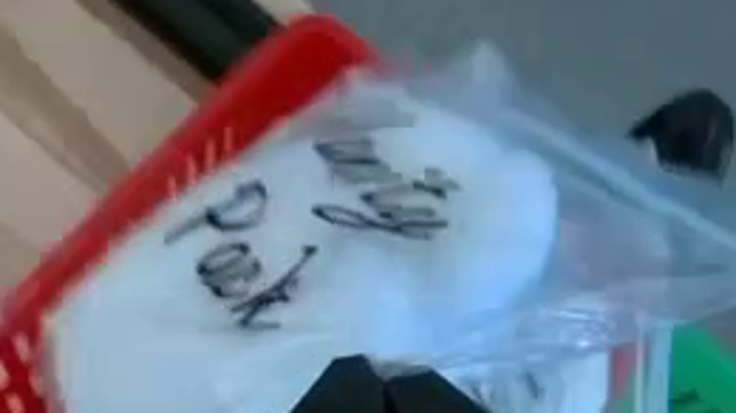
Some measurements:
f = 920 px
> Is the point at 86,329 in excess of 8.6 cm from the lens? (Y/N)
Y
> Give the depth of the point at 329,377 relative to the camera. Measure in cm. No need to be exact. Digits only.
10
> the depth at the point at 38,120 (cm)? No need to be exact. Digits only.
25
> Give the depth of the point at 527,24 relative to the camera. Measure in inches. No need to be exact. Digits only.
59
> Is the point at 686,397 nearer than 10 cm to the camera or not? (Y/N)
N
